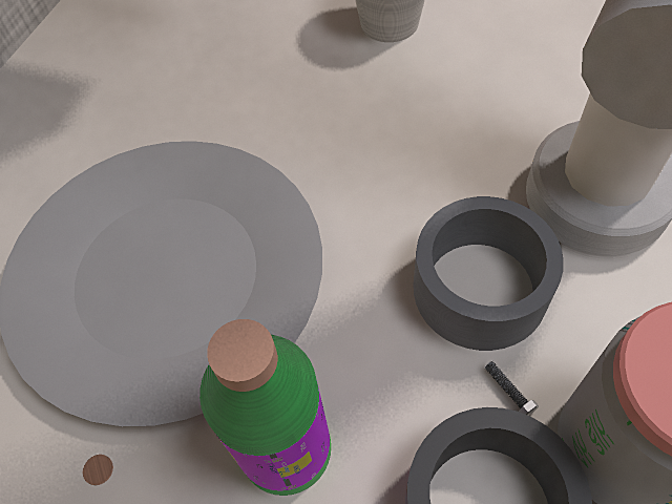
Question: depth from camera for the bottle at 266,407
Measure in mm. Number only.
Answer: 317

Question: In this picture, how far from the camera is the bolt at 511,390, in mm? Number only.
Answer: 444

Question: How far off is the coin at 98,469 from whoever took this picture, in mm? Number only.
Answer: 440

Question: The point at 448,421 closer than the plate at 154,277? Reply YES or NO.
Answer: YES

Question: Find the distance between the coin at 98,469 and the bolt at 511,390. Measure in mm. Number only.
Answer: 276

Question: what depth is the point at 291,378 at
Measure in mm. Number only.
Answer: 325

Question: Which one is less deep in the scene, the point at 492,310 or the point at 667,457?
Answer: point at 667,457

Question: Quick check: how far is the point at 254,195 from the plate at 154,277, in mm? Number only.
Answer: 100

